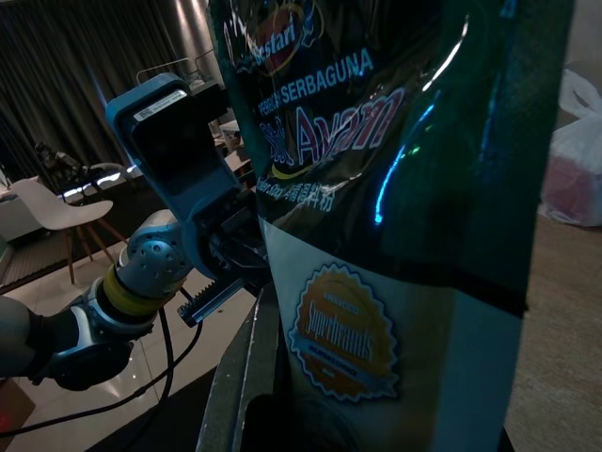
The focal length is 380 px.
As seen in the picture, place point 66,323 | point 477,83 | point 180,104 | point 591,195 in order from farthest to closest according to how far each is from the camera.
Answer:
point 591,195 > point 66,323 > point 180,104 > point 477,83

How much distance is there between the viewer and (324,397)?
6.3cm

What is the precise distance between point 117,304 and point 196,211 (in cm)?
14.7

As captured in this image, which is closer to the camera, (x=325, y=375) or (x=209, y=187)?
(x=325, y=375)

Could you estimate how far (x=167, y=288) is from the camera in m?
0.310

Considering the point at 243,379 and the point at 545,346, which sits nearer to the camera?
the point at 243,379

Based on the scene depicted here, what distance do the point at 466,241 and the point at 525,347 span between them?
0.381 metres

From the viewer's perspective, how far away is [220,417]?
0.062 m

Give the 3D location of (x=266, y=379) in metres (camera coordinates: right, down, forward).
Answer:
(-0.006, 0.027, 0.064)

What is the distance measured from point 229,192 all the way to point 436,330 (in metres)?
0.191

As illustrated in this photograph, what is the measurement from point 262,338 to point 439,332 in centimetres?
3.2

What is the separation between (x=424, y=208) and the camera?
6.1cm

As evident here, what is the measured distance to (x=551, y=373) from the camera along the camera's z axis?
332mm

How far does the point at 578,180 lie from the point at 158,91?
528 millimetres

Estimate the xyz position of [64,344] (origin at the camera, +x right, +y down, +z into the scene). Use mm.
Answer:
(-210, 109, 329)

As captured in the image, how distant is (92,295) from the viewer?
13.00 inches

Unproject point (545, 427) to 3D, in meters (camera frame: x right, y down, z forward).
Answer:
(0.192, 0.163, 0.295)

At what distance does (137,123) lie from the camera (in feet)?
0.654

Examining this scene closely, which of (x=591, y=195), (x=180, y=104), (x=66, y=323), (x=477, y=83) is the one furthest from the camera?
(x=591, y=195)

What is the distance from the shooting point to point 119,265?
311 millimetres

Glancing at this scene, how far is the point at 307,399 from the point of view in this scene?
0.210ft

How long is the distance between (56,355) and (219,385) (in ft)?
1.121
